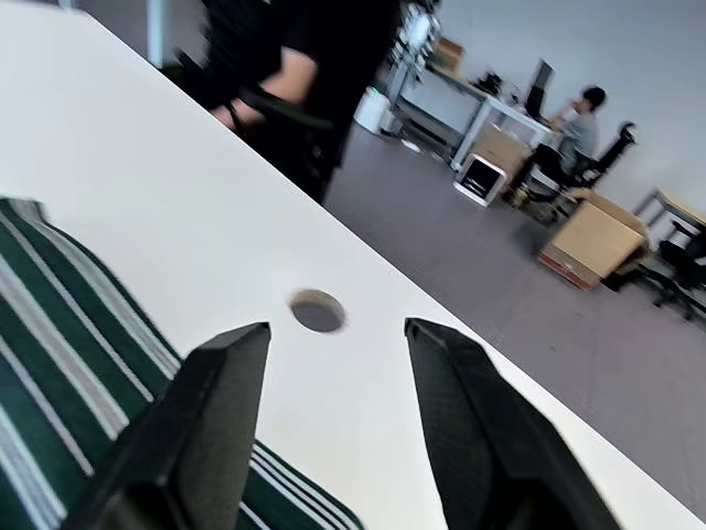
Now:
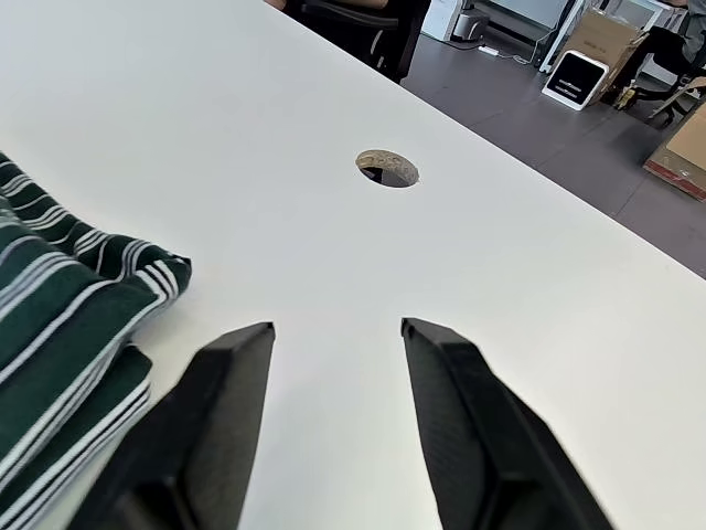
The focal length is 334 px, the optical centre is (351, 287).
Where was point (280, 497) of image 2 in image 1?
out of view
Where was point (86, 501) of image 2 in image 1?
on the gripper
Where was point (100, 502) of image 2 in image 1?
on the gripper
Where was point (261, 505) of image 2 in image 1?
out of view
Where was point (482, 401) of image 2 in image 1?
on the gripper
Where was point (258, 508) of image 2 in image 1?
out of view
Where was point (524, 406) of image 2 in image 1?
on the gripper
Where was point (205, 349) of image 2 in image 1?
on the gripper
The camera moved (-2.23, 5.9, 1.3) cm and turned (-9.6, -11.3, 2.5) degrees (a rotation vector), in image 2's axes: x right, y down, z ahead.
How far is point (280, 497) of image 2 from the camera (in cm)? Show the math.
Same point in image 1: out of view, so can't triangulate
Estimated depth ≈ 11.3 cm
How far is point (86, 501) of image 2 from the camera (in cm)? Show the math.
Same point in image 1: it moves with the camera, so can't triangulate
Estimated depth ≈ 4.7 cm
